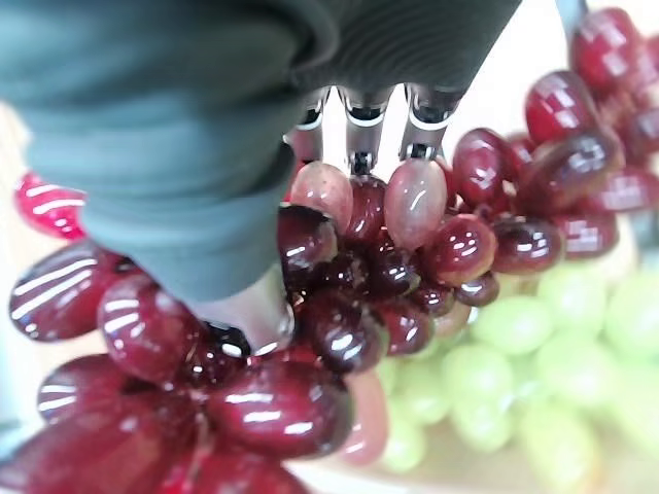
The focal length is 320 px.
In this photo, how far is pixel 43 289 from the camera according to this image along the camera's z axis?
78mm

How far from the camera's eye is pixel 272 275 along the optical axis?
2.80 inches

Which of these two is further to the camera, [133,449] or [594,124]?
[594,124]

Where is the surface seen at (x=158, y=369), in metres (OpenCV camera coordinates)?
(-0.034, 0.024, 0.072)

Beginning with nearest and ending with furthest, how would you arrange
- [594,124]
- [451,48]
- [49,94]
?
[49,94], [451,48], [594,124]

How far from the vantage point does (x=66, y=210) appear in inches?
4.04

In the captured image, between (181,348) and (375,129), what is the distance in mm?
96

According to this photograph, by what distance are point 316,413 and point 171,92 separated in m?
0.067

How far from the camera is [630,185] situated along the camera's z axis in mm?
126

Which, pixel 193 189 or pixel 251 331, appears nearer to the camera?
pixel 193 189

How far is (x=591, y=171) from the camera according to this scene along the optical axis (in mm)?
110

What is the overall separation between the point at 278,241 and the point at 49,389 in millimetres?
62

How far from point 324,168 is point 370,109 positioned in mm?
24

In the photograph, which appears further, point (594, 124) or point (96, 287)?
point (594, 124)

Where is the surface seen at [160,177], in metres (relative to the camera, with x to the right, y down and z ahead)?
(-0.022, -0.012, 0.046)

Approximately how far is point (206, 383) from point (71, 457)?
0.028m

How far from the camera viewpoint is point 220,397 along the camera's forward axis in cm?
7.6

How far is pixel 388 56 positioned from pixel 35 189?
0.113 metres

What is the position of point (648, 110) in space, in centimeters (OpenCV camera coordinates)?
(14.8, -6.7, 14.1)

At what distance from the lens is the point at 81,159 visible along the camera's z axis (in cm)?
4.4

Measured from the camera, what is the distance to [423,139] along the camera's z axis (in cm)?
10.9

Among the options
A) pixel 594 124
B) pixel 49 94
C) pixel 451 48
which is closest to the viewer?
pixel 49 94

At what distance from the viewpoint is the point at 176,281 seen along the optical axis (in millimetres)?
61
